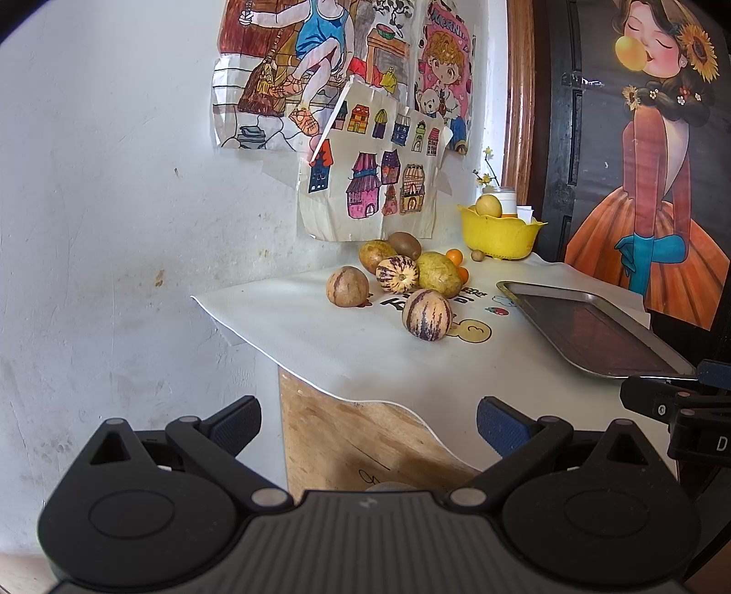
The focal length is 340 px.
Operator: Counting pixel columns from the left edge, does the metal tray located at <592, 332> come before the middle column?
Robot: no
Operator: If this scene were split into depth-ordered layers for compositing, would the layer for the brown striped melon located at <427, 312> sit below the layer for the kiwi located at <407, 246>?
Robot: no
Operator: Because of the metal tray located at <592, 332>, which side of the frame is the risky lane, left or right?
Robot: right
Operator: If this photo were printed across a two-page spread, which page would the yellow bowl located at <506, 238> be on, left or right?
Robot: right
